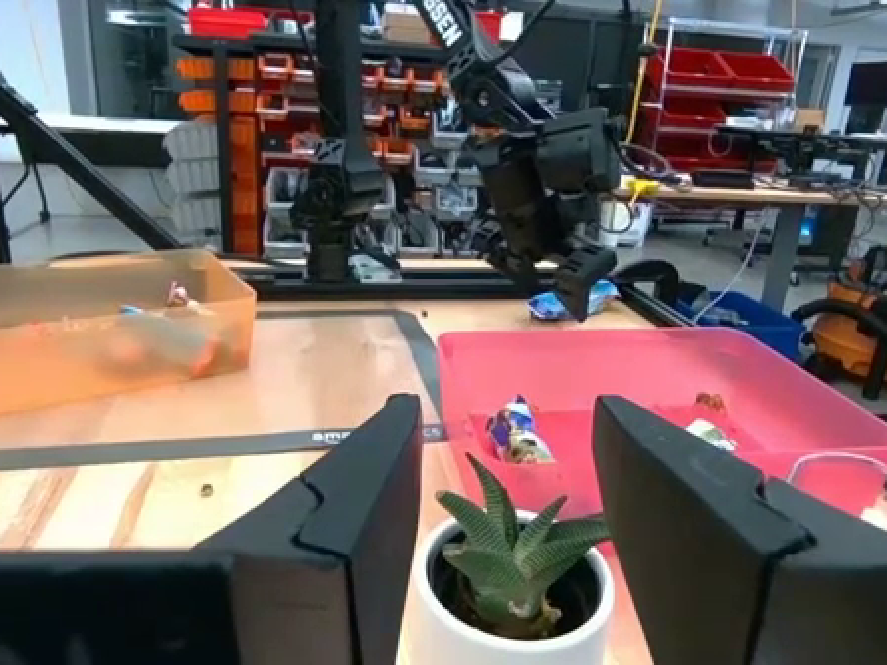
Q1. Please state the horizontal and vertical adjustment that aligns the gripper's axis with the pink bin at column 790, row 419. In inches, please.
A1. Right 10 in; down 7 in.

Q2. Along the viewing direction, how far away is the pink bin at column 790, row 419? In inches, please.
A2. About 19 in.

